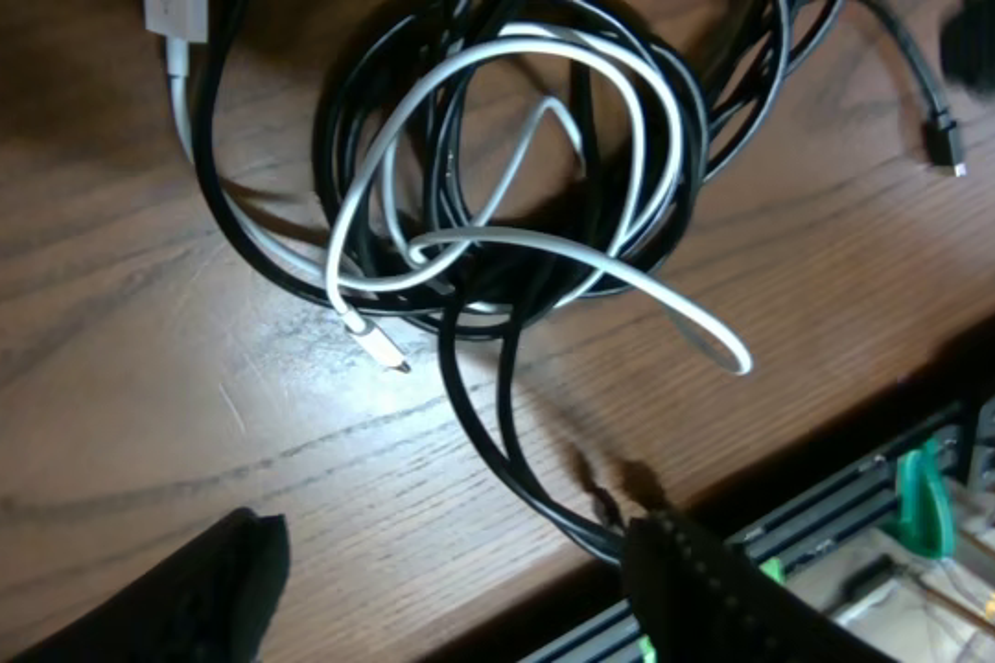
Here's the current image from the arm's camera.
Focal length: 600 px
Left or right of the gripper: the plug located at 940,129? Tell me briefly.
Hmm, right.
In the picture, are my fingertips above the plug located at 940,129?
No.
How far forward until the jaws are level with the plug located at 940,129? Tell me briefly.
About 6.7 in along the axis.
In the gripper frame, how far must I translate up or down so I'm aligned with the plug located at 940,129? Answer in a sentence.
Nudge it 1.6 in up.
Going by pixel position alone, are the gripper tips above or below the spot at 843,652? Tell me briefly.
The gripper tips appear above the spot at 843,652 in the photo.
